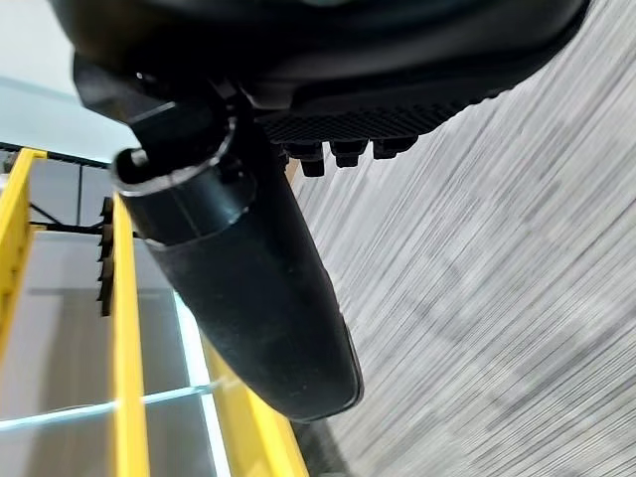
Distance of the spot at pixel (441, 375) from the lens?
69.0cm

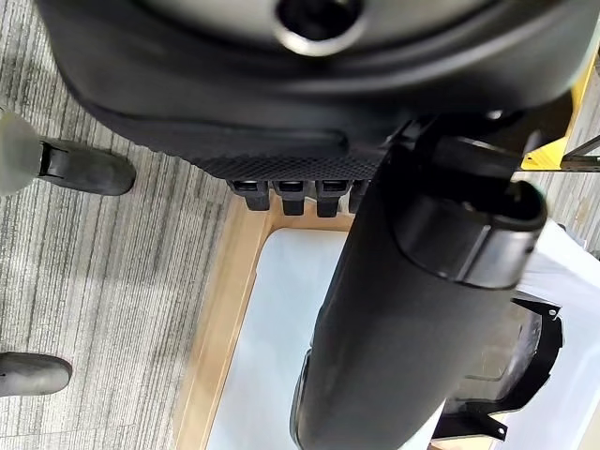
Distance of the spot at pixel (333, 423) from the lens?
8.2cm

